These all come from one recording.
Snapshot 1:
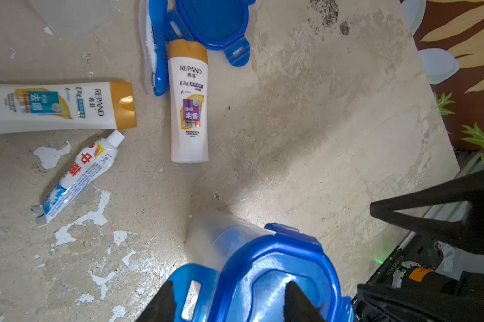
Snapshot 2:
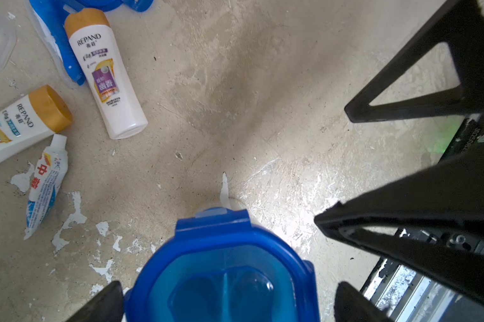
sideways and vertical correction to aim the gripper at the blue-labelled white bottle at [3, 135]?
Left 0.219 m and up 0.027 m.

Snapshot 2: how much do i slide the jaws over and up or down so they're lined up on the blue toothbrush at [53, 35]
Left 0.180 m and up 0.108 m.

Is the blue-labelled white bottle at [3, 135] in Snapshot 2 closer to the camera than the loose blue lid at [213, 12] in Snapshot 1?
Yep.

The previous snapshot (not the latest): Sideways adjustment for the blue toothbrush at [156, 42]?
Left 0.076 m.

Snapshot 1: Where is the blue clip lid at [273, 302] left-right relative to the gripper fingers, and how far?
Right 0.025 m.

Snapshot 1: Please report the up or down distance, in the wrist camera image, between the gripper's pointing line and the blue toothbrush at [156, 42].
Up 0.102 m.

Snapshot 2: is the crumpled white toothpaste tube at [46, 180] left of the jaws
Yep.

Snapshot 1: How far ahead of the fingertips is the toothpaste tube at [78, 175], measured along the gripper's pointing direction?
Approx. 0.113 m.

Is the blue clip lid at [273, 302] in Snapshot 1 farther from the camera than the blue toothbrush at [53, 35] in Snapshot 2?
Nope.

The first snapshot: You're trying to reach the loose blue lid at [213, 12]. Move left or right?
Left.

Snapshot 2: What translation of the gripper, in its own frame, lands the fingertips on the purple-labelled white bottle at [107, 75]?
Left 0.118 m, up 0.075 m and forward 0.162 m.

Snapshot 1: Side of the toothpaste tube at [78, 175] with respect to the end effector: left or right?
Left.

